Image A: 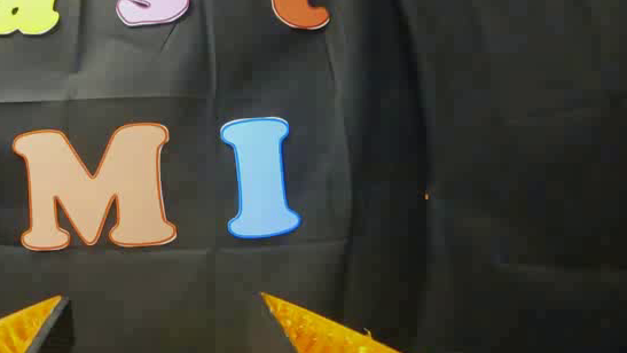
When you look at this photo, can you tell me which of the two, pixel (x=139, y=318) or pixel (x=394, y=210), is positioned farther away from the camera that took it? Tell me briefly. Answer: That's pixel (x=394, y=210).
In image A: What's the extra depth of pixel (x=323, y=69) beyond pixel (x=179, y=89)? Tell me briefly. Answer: That's about 0.134 m.
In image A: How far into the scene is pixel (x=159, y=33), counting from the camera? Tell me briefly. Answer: It's roughly 0.704 m from the lens.
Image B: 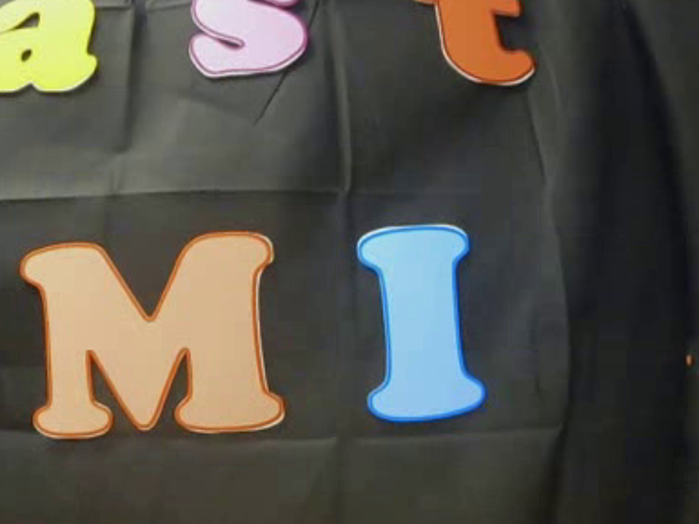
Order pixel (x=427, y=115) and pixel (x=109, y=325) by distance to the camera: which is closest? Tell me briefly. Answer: It's pixel (x=109, y=325).
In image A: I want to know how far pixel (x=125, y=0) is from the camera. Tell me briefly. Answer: About 0.677 m from the camera.
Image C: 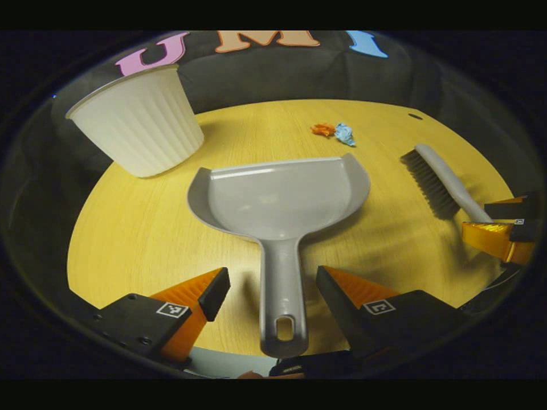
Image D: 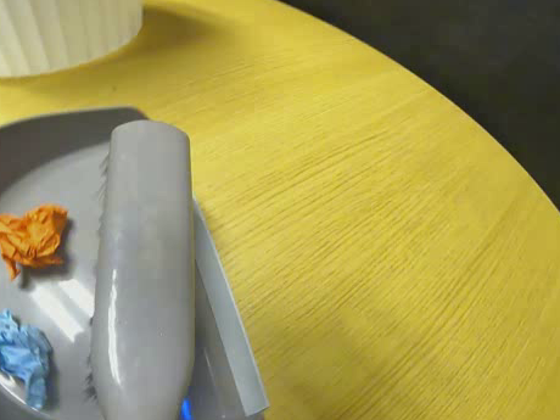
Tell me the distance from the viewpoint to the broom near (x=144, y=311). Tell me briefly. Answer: Maybe 0.101 m.
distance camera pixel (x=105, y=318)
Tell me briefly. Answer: 0.097 m, roughly.
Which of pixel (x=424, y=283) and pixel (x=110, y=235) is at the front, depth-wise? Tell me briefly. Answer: It's pixel (x=110, y=235).
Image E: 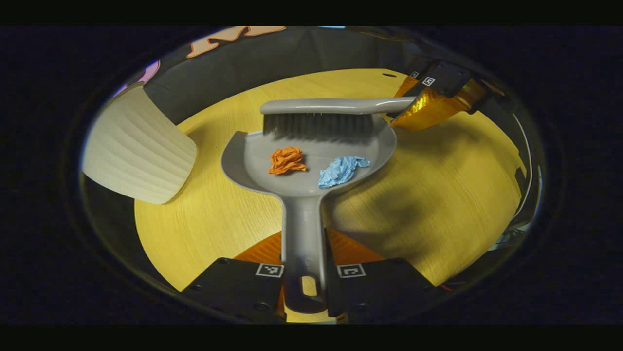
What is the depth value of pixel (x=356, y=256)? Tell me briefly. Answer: About 0.088 m.
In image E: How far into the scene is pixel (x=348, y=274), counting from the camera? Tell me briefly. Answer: Estimated at 0.063 m.
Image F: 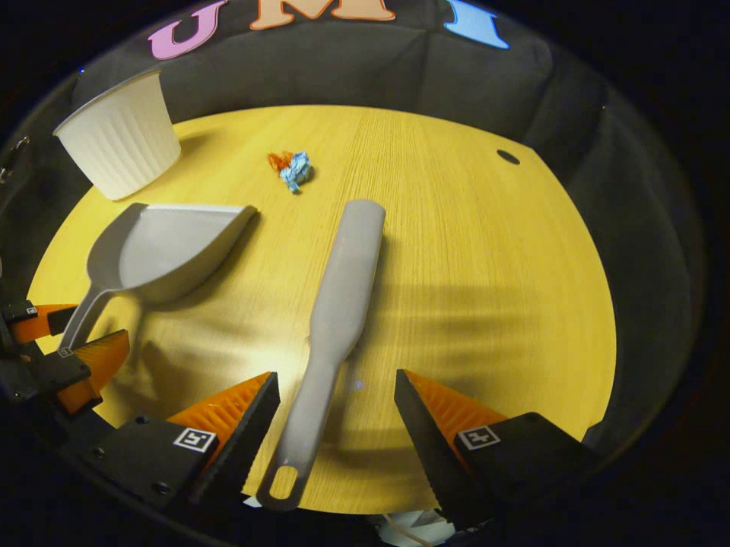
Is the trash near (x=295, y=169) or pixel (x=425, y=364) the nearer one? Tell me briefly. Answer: Pixel (x=425, y=364) is closest.
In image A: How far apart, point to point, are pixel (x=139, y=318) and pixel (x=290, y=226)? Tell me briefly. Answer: I'd say 0.375 m.
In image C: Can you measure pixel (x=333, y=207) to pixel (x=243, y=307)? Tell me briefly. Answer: Straight line: 0.147 m.
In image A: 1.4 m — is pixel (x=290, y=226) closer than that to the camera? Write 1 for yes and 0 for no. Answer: 1
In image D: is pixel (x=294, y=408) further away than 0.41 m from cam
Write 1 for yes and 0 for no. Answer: 0
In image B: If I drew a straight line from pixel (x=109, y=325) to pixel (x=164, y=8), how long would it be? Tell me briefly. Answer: I'd say 0.518 m.
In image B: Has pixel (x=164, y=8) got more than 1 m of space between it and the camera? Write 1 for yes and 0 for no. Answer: 0
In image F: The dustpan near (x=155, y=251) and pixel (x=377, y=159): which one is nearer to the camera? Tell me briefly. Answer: The dustpan near (x=155, y=251) is closest.
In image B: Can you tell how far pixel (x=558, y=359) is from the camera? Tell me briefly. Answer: I'd say 0.742 m.
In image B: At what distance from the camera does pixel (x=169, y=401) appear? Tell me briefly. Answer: 0.672 m.
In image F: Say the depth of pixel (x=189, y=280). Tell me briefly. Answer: Maybe 0.186 m.
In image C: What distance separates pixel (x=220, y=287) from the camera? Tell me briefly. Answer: I'd say 0.113 m.
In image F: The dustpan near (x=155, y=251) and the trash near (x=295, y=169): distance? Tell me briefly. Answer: Somewhere around 0.203 m.
